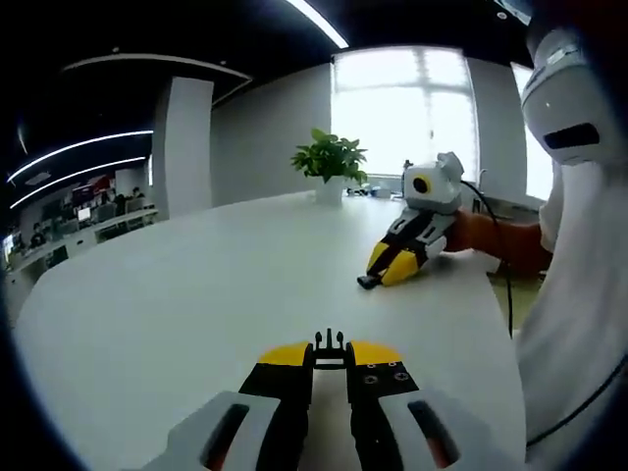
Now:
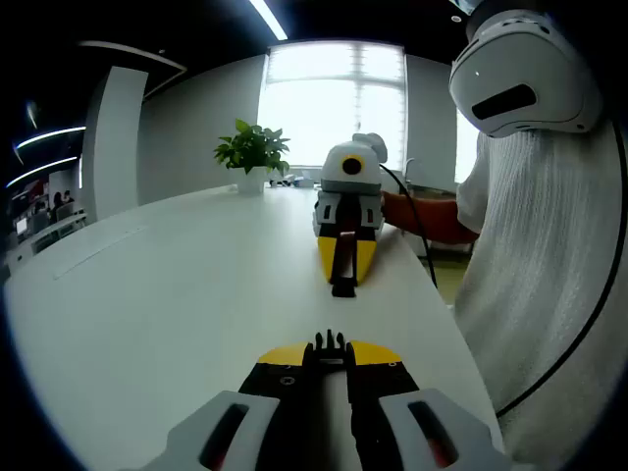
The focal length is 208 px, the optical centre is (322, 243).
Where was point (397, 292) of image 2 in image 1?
[465, 311]
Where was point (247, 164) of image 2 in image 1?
[326, 173]
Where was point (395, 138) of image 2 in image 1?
[468, 149]
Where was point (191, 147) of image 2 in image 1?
[266, 153]
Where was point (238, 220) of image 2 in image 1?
[319, 228]
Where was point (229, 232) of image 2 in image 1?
[310, 239]
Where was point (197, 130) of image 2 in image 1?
[271, 136]
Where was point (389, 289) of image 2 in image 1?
[458, 307]
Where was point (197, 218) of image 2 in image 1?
[277, 223]
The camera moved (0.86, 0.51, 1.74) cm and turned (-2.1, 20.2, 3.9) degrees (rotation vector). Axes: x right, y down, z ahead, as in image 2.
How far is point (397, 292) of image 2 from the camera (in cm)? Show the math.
Same point in image 1: (465, 311)
Lens distortion: too large to triangulate
Estimated depth ≈ 19.3 cm
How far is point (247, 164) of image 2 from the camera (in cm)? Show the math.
Same point in image 1: (326, 173)
Lens distortion: too large to triangulate
Estimated depth ≈ 79.0 cm
